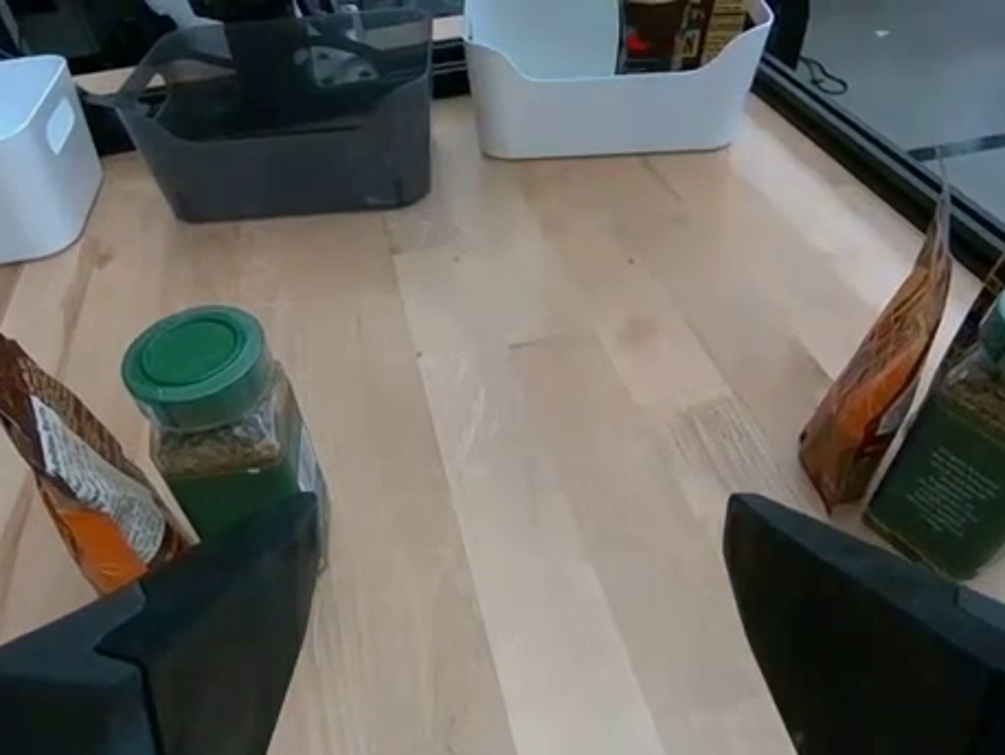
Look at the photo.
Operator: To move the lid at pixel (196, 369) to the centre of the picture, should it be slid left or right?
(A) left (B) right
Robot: (B) right
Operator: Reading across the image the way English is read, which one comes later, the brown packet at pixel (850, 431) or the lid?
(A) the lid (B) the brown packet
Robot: (B) the brown packet
